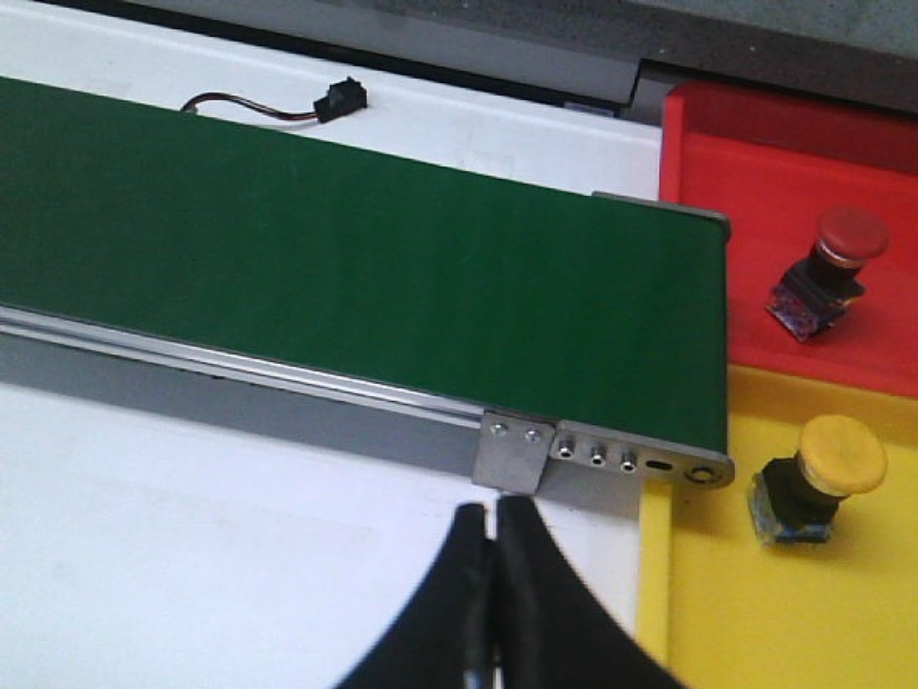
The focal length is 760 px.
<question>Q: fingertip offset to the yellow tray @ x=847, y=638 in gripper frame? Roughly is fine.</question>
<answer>Head 6 in right, 7 in down and 8 in forward.</answer>
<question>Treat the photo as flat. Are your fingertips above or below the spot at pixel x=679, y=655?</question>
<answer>The fingertips appear above the spot at pixel x=679, y=655 in the photo.</answer>
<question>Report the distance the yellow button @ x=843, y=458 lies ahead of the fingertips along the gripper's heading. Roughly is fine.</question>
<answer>Close to 8 in.</answer>
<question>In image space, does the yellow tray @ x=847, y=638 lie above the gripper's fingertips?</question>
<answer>No.</answer>
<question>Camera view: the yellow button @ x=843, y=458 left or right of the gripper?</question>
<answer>The yellow button @ x=843, y=458? right.</answer>
